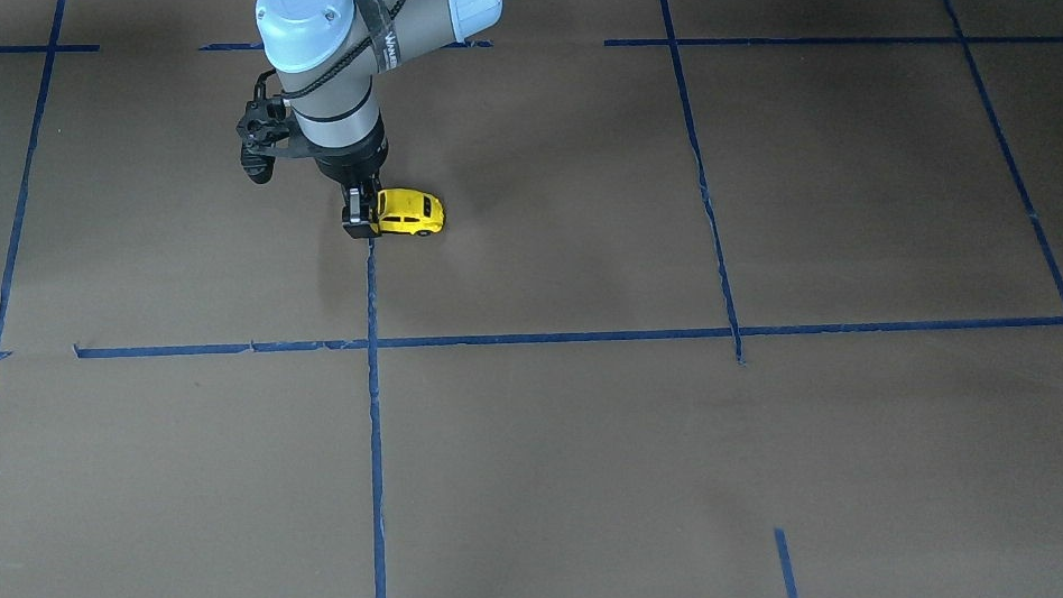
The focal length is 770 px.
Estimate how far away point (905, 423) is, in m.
0.82
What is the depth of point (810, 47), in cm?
102.1
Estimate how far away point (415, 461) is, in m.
0.78
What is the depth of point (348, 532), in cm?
75.5
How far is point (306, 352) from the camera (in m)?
0.83
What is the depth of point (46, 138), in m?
0.92
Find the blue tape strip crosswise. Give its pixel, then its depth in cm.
(1004, 328), 87.5 cm
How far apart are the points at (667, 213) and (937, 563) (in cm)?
44.2
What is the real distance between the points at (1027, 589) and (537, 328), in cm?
53.6
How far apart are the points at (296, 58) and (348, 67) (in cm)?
4.3
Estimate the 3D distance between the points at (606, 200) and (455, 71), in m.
0.25
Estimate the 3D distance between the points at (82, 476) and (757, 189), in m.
0.81
